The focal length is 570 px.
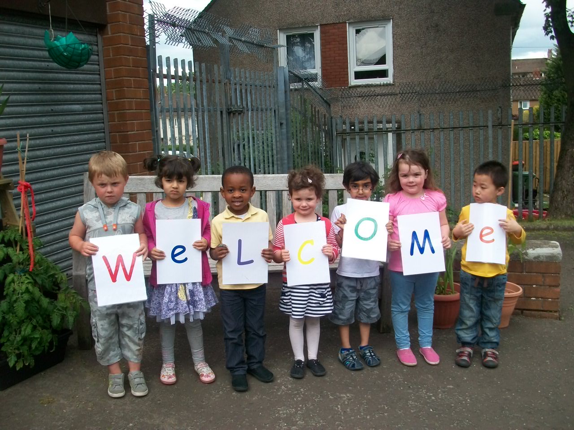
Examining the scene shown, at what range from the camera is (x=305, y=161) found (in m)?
9.01

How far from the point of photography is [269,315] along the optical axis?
484cm

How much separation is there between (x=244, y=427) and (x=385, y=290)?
1.62 meters

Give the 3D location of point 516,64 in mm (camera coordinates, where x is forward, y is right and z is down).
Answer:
(63531, 25762, -16865)

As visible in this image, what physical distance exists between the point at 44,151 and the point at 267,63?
952cm

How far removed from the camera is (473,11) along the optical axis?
1368 centimetres

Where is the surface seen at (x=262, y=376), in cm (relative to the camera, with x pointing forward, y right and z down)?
(355, -15, 102)

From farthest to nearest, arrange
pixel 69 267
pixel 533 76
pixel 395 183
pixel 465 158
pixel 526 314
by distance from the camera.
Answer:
pixel 533 76
pixel 465 158
pixel 69 267
pixel 526 314
pixel 395 183

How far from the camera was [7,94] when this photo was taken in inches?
187

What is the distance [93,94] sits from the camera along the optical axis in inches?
225

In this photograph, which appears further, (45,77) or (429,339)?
(45,77)

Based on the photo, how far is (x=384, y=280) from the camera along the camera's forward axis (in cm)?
417

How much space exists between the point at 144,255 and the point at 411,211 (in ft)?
5.61

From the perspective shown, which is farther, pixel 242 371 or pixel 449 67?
pixel 449 67

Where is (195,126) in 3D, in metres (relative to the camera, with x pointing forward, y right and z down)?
(6.66, -1.07, -1.04)

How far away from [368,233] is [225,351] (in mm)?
1179

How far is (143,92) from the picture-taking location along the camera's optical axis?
237 inches

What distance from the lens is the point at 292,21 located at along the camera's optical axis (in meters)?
14.6

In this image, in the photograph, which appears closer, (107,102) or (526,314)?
(526,314)

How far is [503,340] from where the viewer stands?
13.6 feet

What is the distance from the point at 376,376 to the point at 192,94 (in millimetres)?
4292

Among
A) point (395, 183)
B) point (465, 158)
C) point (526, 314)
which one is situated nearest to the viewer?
point (395, 183)

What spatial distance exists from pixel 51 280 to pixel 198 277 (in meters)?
1.04
